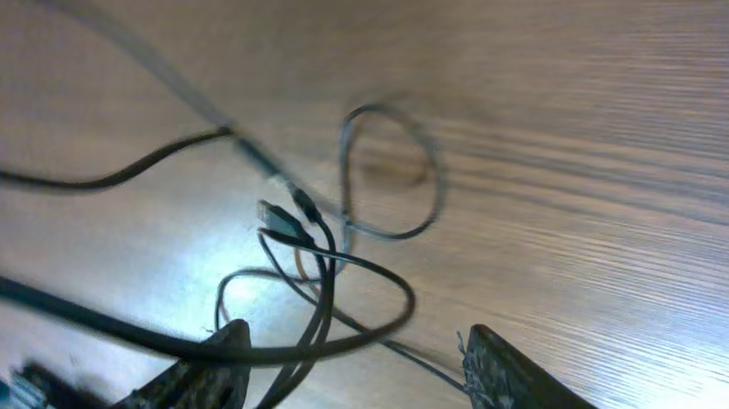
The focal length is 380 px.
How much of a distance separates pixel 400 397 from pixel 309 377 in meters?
0.075

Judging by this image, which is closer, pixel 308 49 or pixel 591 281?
pixel 591 281

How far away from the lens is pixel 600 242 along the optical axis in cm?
19.3

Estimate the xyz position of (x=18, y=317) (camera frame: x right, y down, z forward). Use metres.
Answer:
(-0.460, 0.150, 0.499)

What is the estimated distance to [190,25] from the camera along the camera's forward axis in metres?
0.296

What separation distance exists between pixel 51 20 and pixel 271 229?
1.096 feet

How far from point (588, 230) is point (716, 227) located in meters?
0.050

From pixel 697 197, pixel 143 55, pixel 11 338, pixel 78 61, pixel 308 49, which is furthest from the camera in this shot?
pixel 11 338

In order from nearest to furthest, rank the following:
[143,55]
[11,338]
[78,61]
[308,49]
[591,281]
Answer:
[591,281] < [308,49] < [143,55] < [78,61] < [11,338]

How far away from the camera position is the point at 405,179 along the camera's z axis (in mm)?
234

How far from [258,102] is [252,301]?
0.156m

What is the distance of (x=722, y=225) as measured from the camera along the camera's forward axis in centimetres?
17.1

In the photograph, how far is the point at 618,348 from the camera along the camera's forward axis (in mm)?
196

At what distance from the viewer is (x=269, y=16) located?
263mm

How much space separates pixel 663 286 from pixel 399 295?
0.139 meters

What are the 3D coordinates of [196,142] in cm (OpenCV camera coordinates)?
(-13.7, -5.1, 31.0)

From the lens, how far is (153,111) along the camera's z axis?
0.328 meters

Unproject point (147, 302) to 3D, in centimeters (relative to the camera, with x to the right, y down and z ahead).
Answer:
(-21.2, 9.6, 36.9)

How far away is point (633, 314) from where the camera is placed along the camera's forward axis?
0.191 m

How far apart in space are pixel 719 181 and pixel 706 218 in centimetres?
1.7

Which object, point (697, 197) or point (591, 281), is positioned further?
point (591, 281)

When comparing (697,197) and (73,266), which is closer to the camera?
(697,197)

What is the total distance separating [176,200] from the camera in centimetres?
33.0
